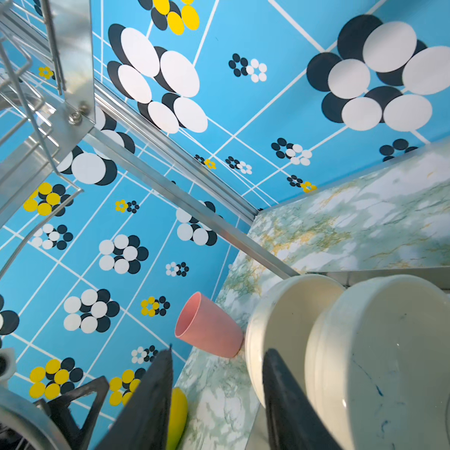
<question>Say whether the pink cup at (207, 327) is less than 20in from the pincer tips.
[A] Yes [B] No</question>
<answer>A</answer>
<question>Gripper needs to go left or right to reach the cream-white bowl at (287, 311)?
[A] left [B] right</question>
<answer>B</answer>
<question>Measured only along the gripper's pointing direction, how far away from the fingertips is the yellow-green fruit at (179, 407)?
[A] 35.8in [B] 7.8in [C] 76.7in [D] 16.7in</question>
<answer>B</answer>
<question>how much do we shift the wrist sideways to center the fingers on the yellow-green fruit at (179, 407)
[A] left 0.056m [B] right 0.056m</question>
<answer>A</answer>
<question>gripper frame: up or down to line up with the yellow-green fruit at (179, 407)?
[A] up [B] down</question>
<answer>B</answer>
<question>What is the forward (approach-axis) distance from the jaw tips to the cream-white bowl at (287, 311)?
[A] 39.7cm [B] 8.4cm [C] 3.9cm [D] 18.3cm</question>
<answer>B</answer>
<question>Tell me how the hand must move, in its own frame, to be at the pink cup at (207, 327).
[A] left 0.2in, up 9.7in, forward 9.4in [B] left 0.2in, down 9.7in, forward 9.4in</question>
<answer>B</answer>
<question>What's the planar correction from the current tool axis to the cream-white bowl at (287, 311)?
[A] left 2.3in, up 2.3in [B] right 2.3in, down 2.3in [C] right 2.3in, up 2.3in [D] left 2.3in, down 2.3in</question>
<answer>B</answer>
